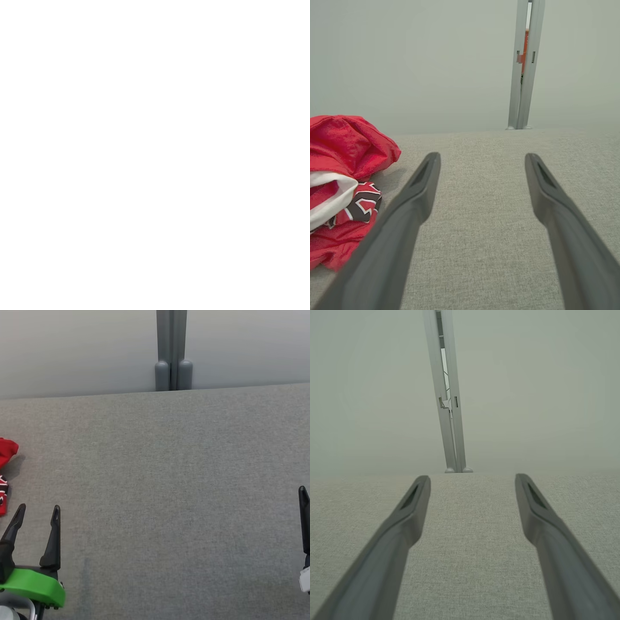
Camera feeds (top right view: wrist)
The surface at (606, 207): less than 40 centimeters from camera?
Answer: Yes.
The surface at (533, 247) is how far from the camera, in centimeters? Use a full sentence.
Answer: From the viewpoint of this photo, the surface at (533, 247) is 21.6 centimeters away.
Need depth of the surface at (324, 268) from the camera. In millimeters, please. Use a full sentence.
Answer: The surface at (324, 268) appears at a camera distance of 208 millimeters.
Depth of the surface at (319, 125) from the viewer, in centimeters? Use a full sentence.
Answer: The estimated depth of the surface at (319, 125) from the camera is 22.2 centimeters.
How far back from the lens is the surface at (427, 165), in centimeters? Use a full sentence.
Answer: The distance from the camera to the surface at (427, 165) is 9.6 centimeters.
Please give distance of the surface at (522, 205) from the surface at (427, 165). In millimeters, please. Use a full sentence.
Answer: The actual distance between the surface at (522, 205) and the surface at (427, 165) is close to 195 millimeters.
